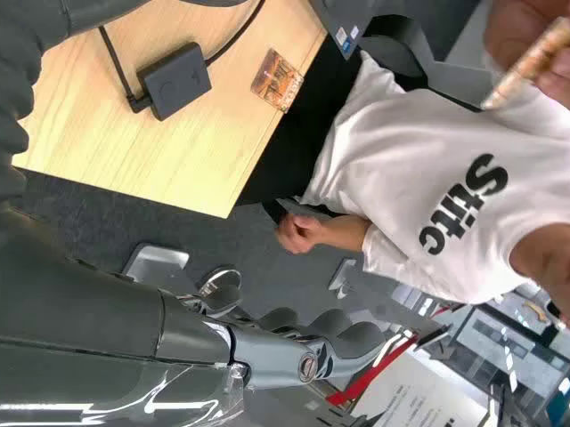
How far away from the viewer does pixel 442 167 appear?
29.30 inches

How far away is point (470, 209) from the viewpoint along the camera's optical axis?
0.701 meters

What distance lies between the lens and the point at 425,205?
2.475ft

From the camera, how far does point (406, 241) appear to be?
2.561 ft

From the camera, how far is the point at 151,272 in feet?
5.032

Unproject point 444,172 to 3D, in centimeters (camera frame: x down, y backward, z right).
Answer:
(-8.0, -74.0, 30.8)

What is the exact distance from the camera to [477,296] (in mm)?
711

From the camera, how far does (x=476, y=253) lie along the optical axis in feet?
2.277

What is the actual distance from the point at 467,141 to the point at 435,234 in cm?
18.5

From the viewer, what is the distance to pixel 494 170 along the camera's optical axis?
69.0 cm

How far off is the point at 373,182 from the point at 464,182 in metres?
0.182

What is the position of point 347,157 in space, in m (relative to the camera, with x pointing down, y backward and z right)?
(-0.127, -0.877, 0.143)

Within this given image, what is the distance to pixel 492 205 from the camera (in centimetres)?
68.3

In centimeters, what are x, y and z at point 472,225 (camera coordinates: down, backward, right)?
(2.2, -69.9, 34.3)
